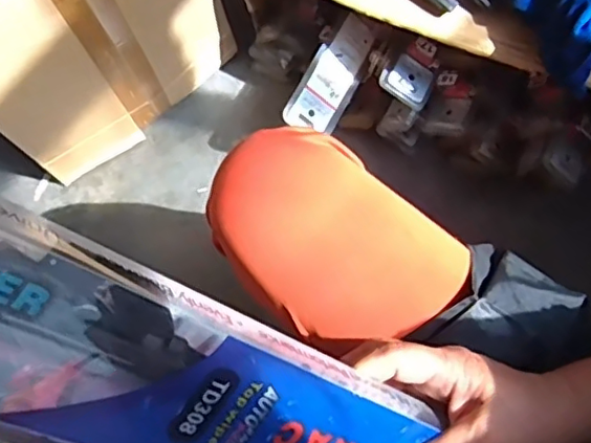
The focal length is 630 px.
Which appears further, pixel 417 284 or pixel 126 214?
pixel 126 214

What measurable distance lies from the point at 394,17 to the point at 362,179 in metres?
0.350

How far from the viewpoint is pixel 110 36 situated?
77.3cm

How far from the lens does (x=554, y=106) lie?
0.773 meters

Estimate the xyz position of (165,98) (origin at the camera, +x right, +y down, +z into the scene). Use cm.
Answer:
(-19.0, -18.4, 94.4)

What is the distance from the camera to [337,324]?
0.438 m

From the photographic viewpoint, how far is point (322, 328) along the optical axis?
44.6 centimetres

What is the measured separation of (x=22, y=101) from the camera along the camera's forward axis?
0.773 meters

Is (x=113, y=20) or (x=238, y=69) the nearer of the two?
(x=113, y=20)

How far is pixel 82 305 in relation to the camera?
0.787 ft

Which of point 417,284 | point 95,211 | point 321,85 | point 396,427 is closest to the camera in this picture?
point 396,427

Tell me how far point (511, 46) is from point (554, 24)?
0.058 meters

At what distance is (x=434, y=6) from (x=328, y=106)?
0.648ft

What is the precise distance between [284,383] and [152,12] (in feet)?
2.093

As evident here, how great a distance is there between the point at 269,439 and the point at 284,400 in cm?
2.0

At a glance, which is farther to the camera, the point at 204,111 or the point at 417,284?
the point at 204,111

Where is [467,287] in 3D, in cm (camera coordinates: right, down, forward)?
(11.5, 4.3, 41.6)

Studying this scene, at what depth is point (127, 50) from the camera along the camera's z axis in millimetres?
824

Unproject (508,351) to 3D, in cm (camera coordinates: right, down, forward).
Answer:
(13.8, 8.3, 40.4)

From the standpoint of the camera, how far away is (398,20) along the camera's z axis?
71.2 centimetres

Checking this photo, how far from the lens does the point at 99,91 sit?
83.6 centimetres

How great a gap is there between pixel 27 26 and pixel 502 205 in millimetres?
643

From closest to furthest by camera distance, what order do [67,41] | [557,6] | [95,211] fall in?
[557,6] → [67,41] → [95,211]
